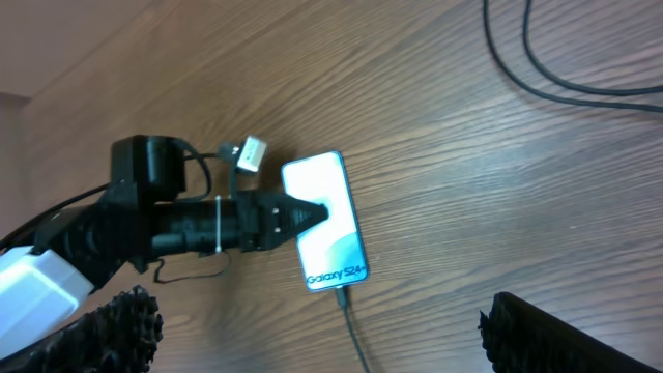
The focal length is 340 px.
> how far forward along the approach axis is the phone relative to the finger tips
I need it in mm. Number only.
269
